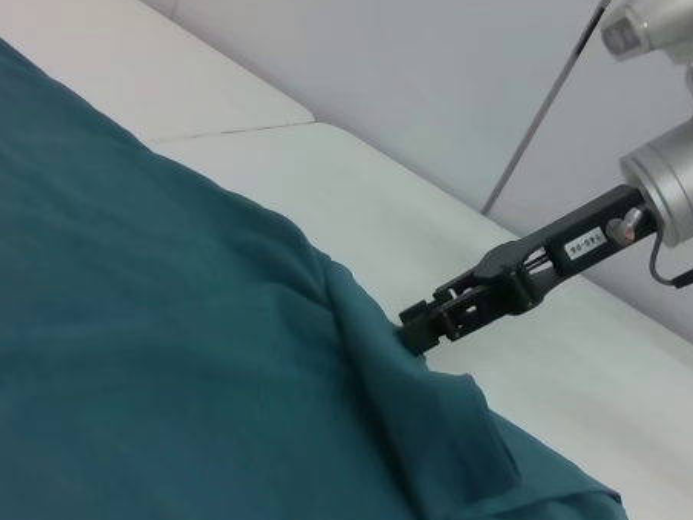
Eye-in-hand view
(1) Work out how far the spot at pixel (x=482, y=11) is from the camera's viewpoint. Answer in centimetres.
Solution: Approx. 79.1 centimetres.
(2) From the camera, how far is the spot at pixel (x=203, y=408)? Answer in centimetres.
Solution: Approx. 40.1 centimetres.
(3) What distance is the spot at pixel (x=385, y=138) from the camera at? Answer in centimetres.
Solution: Approx. 86.5 centimetres.
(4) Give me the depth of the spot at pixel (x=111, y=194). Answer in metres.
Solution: Approx. 0.545 metres.
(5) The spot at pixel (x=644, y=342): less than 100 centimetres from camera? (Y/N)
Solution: Y.
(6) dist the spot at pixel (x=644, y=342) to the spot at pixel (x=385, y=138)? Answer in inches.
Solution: Approx. 11.7 inches.
